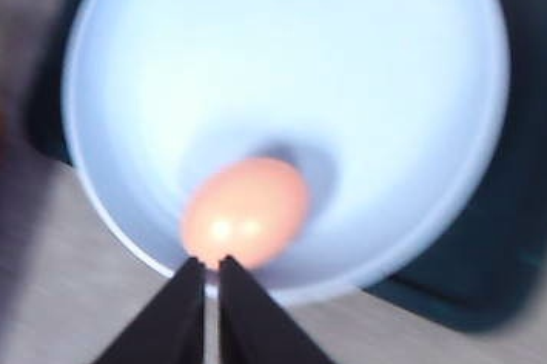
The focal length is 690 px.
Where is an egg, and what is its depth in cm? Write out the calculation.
Position in the image: (245, 215)
Endpoints: (210, 178), (282, 250)
Size in pixels = √((282 - 210)² + (250 - 178)²) = 102 px
Physical size ≈ 4.2 cm
Distance = focal length × physical size / size in pixels = 690 × 4.2 / 102 = 28.4 cm
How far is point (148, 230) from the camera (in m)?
0.324
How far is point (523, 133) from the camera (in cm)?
28.7
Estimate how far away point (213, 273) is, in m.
0.292
